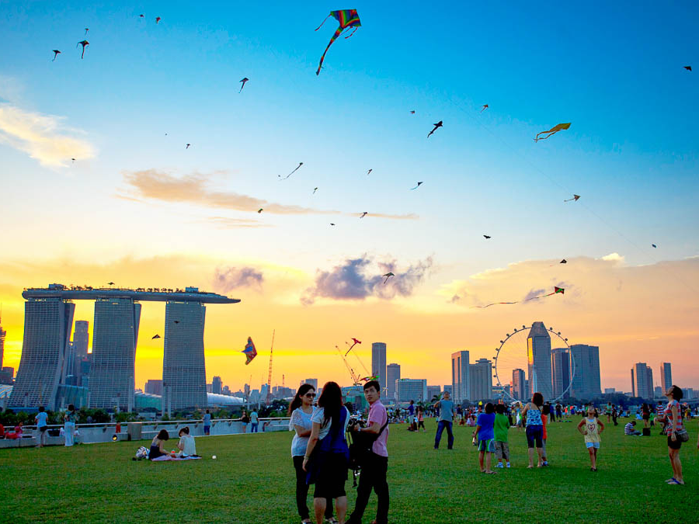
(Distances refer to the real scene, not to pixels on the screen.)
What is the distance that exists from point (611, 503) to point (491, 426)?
15.0ft

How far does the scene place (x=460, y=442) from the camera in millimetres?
24129

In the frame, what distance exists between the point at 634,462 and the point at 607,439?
33.4 feet

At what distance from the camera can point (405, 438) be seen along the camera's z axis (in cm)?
2776

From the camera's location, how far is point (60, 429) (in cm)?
2692

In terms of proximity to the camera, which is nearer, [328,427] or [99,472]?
[328,427]

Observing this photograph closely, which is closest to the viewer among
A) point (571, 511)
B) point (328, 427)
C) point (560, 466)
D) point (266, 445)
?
point (328, 427)

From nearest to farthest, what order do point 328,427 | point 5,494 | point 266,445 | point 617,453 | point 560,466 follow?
point 328,427 → point 5,494 → point 560,466 → point 617,453 → point 266,445

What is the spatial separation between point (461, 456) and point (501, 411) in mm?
3558

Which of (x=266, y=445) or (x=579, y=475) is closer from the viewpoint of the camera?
(x=579, y=475)

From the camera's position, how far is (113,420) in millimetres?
80016

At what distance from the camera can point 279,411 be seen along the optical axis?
6625 cm

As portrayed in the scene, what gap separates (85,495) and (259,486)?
10.2ft

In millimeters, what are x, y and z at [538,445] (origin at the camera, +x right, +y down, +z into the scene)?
(4739, 4627, 14538)

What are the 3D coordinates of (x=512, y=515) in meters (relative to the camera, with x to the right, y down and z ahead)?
(2.41, 3.75, 8.56)

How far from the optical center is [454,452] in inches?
754

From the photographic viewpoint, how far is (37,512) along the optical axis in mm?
9459

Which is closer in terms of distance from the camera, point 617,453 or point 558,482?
point 558,482

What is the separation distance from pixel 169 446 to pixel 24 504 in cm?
1448

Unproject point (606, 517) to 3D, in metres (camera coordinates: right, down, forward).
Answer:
(3.75, 3.73, 8.39)

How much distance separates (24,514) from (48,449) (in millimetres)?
15038

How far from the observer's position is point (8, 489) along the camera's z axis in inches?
467

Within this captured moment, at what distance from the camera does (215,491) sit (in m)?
11.3
